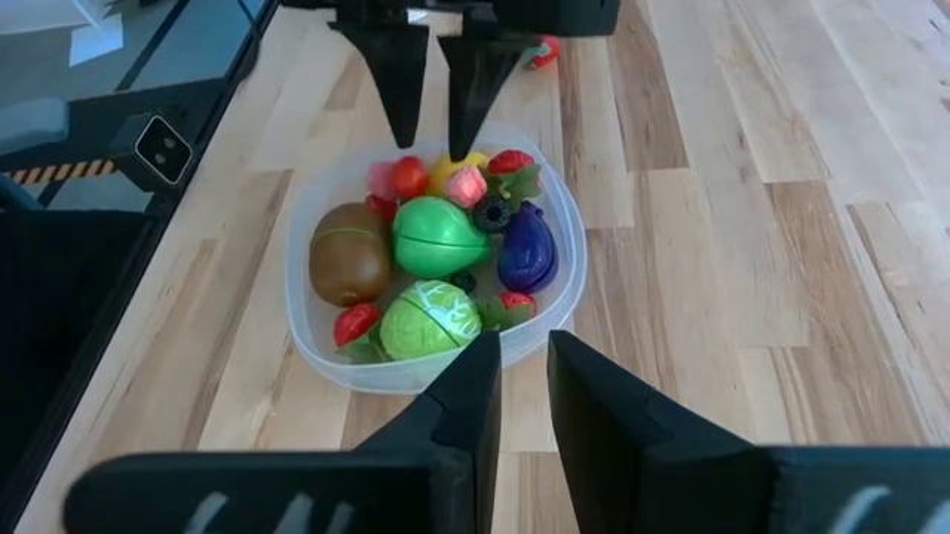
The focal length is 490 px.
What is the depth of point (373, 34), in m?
0.24
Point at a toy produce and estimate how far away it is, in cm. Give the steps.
Pixel: (351, 254)
Edge pixels: (350, 203), (350, 304)
Size in the image = 304 - 203 = 101 px
Actual size: about 6.4 cm
Depth = focal length * actual size / size in the image = 490 * 6.4 / 101 = 31.0 cm
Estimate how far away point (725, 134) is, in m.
0.35
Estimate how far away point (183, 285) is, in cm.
34.8
